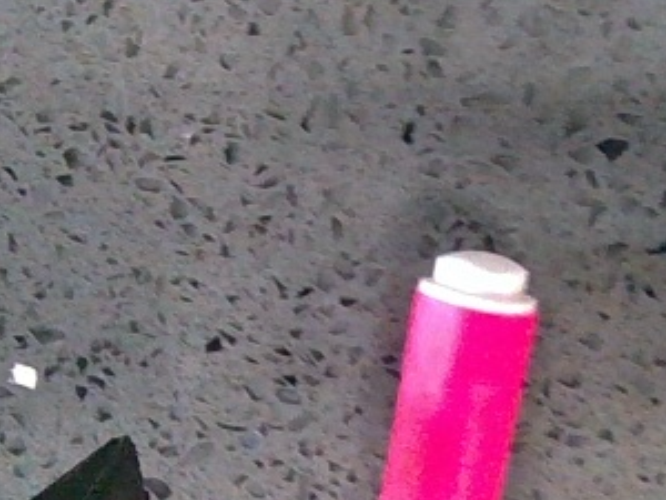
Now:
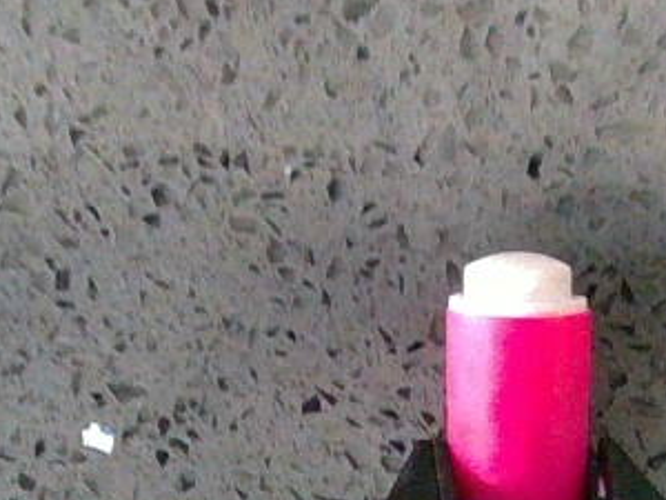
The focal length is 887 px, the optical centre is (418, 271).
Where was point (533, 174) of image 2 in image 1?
[408, 140]
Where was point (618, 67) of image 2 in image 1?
[482, 44]
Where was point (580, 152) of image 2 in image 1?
[449, 120]
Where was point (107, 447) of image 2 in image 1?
[31, 384]
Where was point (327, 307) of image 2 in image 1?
[226, 258]
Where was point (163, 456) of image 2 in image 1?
[82, 391]
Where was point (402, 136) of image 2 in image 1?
[291, 105]
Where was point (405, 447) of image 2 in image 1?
[295, 380]
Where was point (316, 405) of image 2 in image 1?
[218, 345]
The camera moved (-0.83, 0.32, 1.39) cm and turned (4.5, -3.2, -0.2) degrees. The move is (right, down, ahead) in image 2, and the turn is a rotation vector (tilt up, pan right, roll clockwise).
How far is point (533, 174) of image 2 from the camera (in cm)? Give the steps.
In image 1: (408, 140)
Lens distortion: small
With the camera's turn undone = (408, 140) rotated by (-4.5, 3.2, 0.2) degrees = (458, 210)
Disparity in x = 458 - 533 = -75 px
Pixels from centre = 458 - 418 = 40 px
Depth = (focal length * move right - pixels from centre * move ahead) / disparity = (887 * (-0.83) - 40 * 1.39) / (-75) = (-736.21 - 55.6) / (-75) = -791.81 / (-75) = 10.6 cm
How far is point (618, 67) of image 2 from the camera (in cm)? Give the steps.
In image 1: (482, 44)
Lens distortion: small
With the camera's turn undone = (482, 44) rotated by (-4.5, 3.2, 0.2) degrees = (531, 116)
Disparity in x = 531 - 618 = -87 px
Pixels from centre = 531 - 418 = 113 px
Depth = (focal length * move right - pixels from centre * move ahead) / disparity = (887 * (-0.83) - 113 * 1.39) / (-87) = (-736.21 - 157.07) / (-87) = -893.28 / (-87) = 10.3 cm
